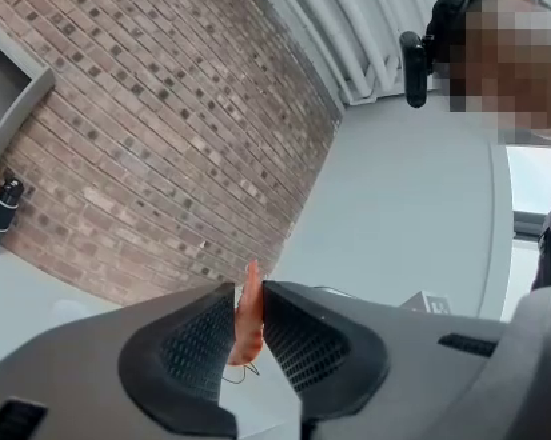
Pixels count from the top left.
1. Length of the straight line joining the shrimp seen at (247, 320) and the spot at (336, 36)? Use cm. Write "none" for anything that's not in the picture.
Roughly 141.9 centimeters.
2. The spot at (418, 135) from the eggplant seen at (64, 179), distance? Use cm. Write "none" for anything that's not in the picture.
none
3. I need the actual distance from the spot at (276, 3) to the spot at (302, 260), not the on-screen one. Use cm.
Roughly 162.7 centimeters.
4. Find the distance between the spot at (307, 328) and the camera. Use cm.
Roughly 8.4 centimeters.
